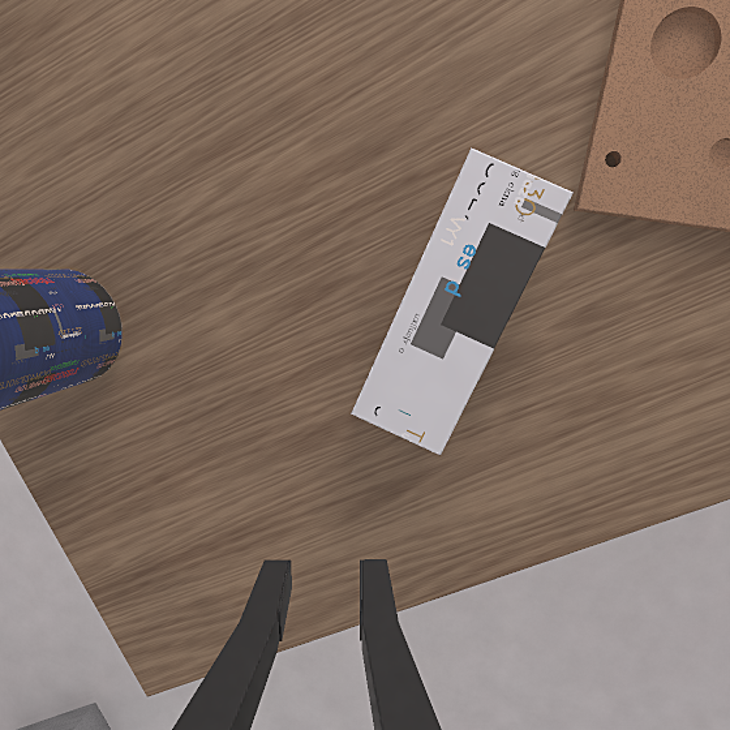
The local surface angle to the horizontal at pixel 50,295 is 90 degrees.
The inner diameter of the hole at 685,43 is 3.3 centimetres.
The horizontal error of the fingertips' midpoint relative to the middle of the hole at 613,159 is 19.6 centimetres.
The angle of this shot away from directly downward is 13 degrees.
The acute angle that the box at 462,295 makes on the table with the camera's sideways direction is 66 degrees.
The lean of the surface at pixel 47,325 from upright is 0 degrees.
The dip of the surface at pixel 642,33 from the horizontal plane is 0 degrees.
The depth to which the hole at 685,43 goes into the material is 0.6 centimetres.
